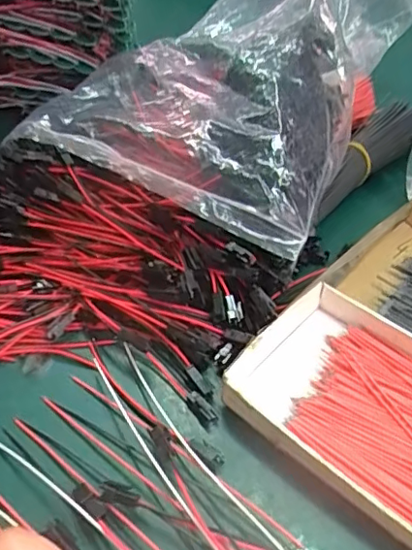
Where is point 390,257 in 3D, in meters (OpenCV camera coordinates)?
(0.117, -0.011, 0.359)

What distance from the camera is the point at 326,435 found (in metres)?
0.269

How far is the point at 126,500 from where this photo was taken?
0.248 meters

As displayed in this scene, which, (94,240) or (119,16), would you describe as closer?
(94,240)

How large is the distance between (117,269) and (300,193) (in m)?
0.115

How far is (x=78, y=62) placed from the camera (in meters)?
0.467

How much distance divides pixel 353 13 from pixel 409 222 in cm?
18.3

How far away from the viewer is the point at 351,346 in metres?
0.310

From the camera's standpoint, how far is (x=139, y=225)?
0.346m

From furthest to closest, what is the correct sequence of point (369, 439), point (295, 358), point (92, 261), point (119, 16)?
point (119, 16)
point (92, 261)
point (295, 358)
point (369, 439)

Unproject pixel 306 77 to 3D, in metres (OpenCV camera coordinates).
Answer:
(0.062, -0.122, 0.346)

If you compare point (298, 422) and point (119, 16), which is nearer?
point (298, 422)

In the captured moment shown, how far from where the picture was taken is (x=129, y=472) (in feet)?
0.861

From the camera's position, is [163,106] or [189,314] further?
[163,106]

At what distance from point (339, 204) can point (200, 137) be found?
12.7cm

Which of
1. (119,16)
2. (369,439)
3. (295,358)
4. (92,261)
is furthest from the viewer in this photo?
(119,16)

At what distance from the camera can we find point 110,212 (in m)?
0.352

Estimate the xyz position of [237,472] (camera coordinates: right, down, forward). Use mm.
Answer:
(15, 94, 266)

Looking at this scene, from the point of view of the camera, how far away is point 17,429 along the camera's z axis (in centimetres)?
27.9

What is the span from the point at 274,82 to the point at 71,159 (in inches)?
5.39

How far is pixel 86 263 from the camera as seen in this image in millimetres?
340

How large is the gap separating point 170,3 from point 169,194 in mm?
674

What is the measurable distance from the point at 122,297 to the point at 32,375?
0.215 ft
